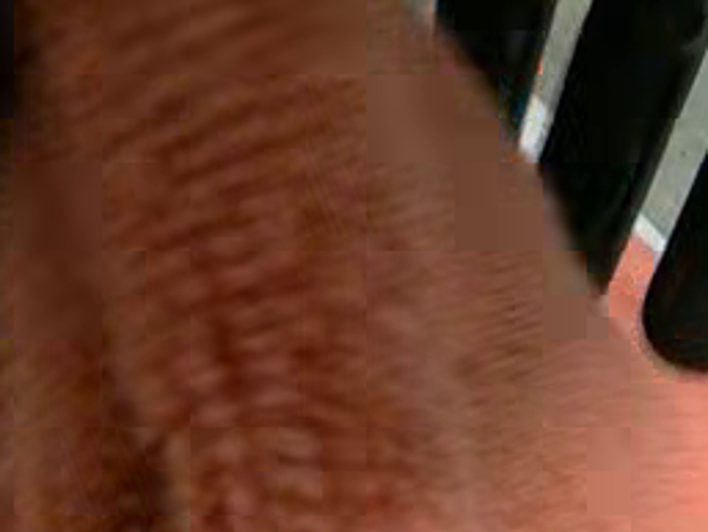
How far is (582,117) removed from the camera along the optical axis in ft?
0.434

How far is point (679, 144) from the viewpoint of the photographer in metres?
0.676

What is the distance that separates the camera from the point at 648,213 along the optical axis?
68.3 centimetres

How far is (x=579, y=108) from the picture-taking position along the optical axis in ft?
0.435

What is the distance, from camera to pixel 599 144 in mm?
132
